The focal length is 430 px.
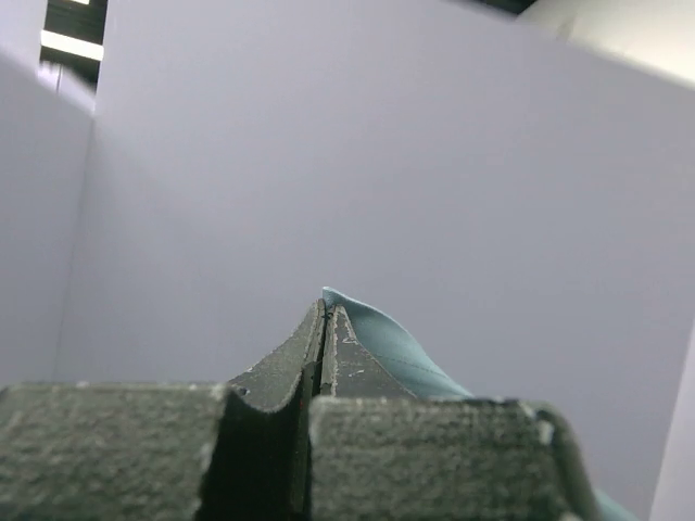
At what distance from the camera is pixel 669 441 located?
2.902 ft

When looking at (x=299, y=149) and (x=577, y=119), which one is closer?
(x=299, y=149)

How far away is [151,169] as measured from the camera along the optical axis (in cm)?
69.3

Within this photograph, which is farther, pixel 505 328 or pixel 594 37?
pixel 594 37

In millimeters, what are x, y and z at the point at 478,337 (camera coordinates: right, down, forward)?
(245, 137, 787)

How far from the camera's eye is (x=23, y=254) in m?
0.589

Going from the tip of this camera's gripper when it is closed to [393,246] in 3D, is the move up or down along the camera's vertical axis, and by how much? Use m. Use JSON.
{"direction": "up", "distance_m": 0.046}

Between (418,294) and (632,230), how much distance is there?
17.73 inches

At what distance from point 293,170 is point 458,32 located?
15.37 inches

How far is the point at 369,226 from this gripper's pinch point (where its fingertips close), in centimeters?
60.2

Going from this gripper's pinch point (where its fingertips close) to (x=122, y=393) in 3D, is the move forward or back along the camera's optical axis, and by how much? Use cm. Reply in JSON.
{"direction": "back", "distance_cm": 11.6}

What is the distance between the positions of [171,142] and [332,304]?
0.648 metres

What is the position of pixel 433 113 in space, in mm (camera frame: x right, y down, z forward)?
(156, -267, 755)

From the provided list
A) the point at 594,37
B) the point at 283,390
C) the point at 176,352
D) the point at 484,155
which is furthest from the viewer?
the point at 594,37

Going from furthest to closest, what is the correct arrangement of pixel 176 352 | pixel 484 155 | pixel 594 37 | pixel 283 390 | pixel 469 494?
1. pixel 594 37
2. pixel 484 155
3. pixel 176 352
4. pixel 283 390
5. pixel 469 494

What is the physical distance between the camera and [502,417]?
0.106 feet

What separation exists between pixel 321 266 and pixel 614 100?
2.110 ft

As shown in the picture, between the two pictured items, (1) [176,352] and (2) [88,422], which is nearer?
(2) [88,422]

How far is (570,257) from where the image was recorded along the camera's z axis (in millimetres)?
806

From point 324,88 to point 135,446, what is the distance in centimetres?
76.5

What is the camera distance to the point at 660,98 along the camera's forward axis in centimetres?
82.0

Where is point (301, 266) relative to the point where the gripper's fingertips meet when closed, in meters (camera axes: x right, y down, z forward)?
(-0.071, -0.012, 0.582)

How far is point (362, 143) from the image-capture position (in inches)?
29.09

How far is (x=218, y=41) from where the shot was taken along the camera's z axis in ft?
2.312

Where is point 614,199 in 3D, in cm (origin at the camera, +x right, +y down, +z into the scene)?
(51.8, -12.4, 81.3)

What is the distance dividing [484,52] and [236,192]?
20.16 inches

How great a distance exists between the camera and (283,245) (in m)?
0.726
